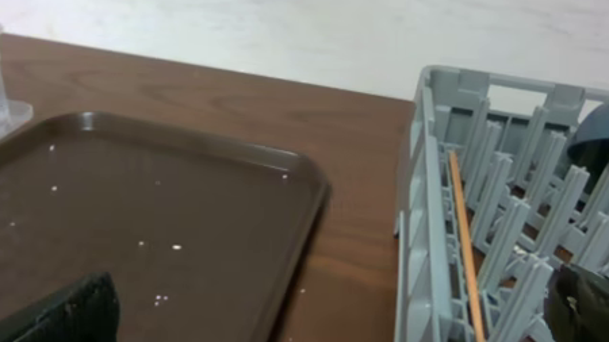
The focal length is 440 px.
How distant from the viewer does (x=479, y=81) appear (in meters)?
0.44

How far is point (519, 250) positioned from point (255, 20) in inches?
17.47

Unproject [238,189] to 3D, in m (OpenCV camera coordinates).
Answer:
(-0.059, 0.017, 0.404)

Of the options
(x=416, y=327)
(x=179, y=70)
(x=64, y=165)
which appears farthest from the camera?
(x=179, y=70)

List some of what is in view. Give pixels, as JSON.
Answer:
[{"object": "rack", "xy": [409, 256]}]

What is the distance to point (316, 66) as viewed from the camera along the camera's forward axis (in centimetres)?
61.7

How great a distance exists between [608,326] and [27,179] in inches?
17.18

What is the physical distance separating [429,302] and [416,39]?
443 mm

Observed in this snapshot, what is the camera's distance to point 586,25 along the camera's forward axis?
509 millimetres

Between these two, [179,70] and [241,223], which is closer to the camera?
[241,223]

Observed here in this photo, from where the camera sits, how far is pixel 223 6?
1.972 feet

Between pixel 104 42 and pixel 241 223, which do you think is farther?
pixel 104 42

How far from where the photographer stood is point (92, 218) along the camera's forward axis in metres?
0.36

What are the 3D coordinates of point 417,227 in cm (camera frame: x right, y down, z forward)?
(6.7, 3.4, 26.0)

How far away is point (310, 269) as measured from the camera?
1.093 feet

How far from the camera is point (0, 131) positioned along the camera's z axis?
1.470 ft

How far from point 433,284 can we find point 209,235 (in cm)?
20.4

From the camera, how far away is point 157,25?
0.64 metres
